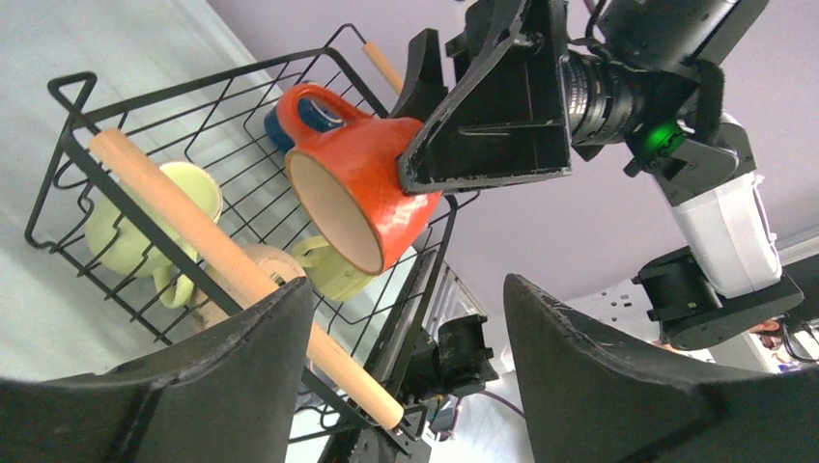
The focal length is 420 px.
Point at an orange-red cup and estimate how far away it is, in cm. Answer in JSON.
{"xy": [371, 219], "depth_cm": 15.4}
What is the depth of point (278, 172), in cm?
59.2
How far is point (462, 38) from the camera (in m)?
0.245
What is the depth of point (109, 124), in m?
0.436
